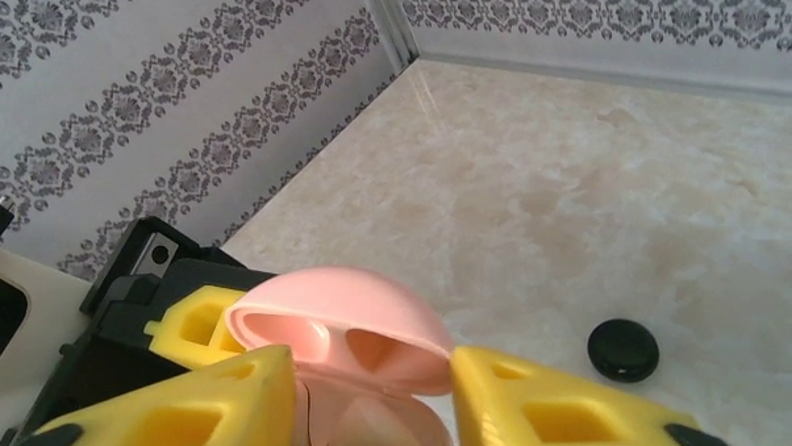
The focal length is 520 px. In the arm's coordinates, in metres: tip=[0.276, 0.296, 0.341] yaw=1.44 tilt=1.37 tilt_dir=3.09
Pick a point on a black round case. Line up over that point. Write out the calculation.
Black round case: pixel (621, 349)
Spot straight below the gripper: (374, 370)
Gap right in the image ≈ 0.073 m
Gap up in the image ≈ 0.167 m
Image right, in the arm's axes = (cos(yaw), sin(yaw)) = (cos(1.44), sin(1.44)) = (0.130, 0.991)
Image up, in the arm's axes = (-sin(yaw), cos(yaw)) = (-0.991, 0.130)
Move = gap right × image right + gap up × image up = 0.073 × (0.130, 0.991) + 0.167 × (-0.991, 0.130) = (-0.156, 0.094) m
Target = tip + move = (0.276, 0.296) + (-0.156, 0.094) = (0.120, 0.390) m
Distance to move = √((-0.156)² + 0.094²) = 0.182 m
Lined up to begin with (within 0.02 m)? 0.182 ≥ 0.02, so no
